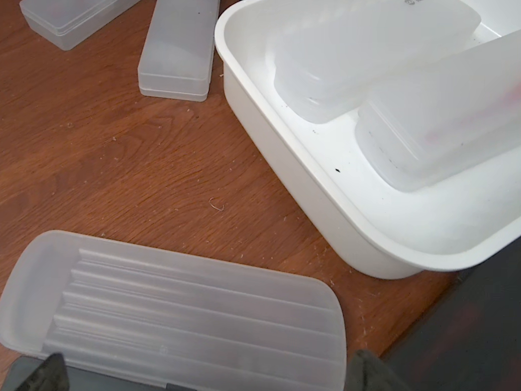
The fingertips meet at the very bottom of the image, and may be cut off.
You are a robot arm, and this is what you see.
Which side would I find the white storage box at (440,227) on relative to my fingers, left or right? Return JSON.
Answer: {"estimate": "right"}
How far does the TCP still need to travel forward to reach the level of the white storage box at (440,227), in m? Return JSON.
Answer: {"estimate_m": 0.162}
